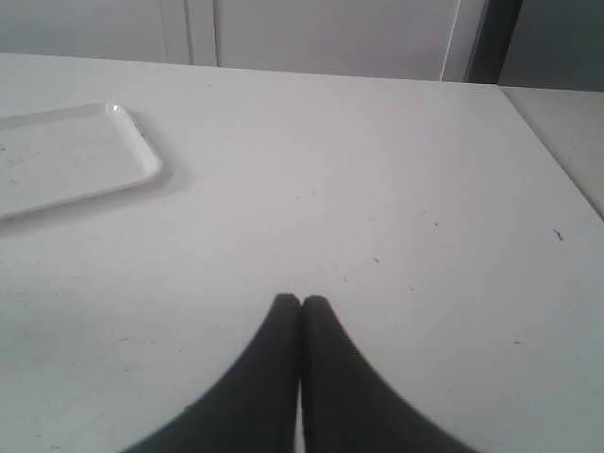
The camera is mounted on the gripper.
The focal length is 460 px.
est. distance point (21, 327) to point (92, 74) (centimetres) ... 44.6
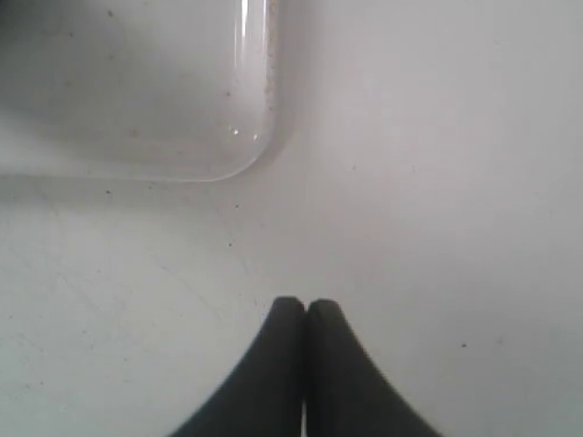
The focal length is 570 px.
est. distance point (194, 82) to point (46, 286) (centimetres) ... 11.0
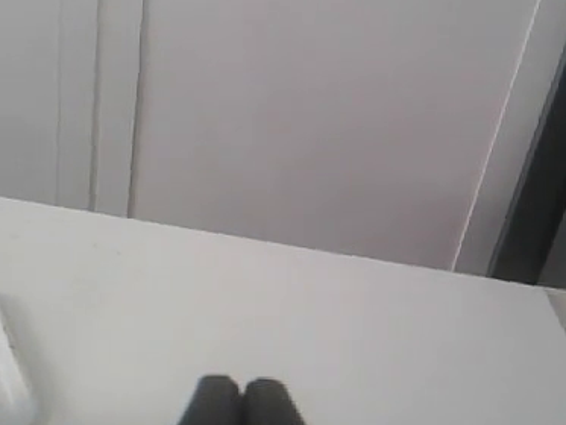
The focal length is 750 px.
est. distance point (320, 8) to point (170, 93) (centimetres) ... 23.7
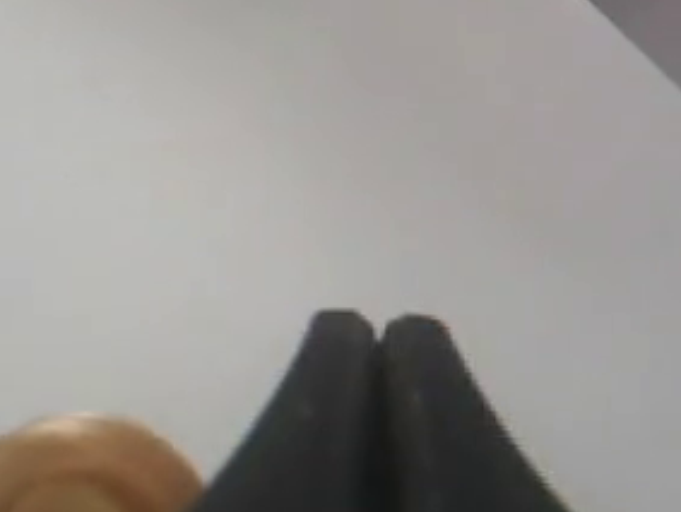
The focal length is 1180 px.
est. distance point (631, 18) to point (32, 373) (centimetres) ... 88.3
